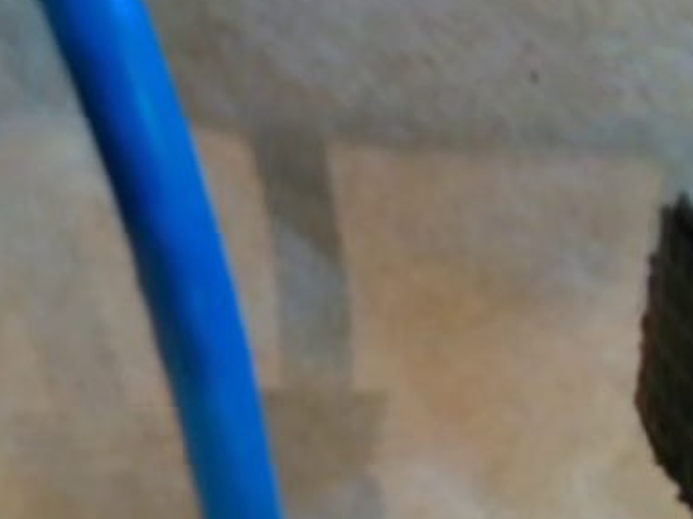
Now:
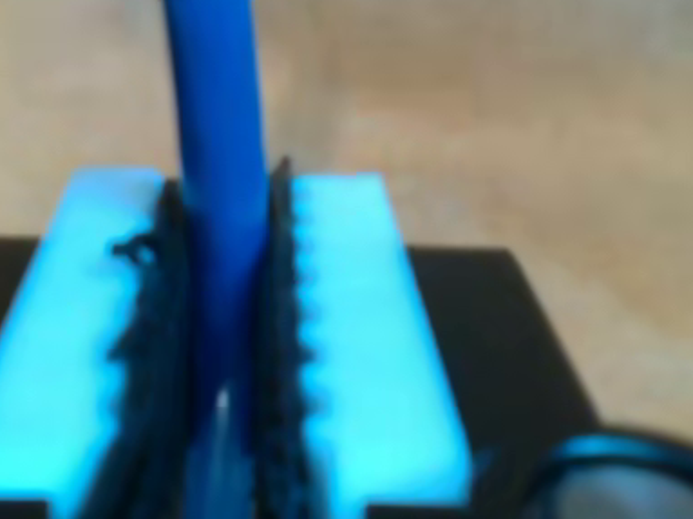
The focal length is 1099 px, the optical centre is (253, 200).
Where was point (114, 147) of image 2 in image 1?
out of view
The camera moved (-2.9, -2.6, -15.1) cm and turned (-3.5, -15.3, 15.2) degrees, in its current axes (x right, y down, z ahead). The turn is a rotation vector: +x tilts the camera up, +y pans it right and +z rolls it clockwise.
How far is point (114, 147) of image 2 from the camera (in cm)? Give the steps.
Same point in image 1: out of view, so can't triangulate
Estimated depth: about 30.2 cm
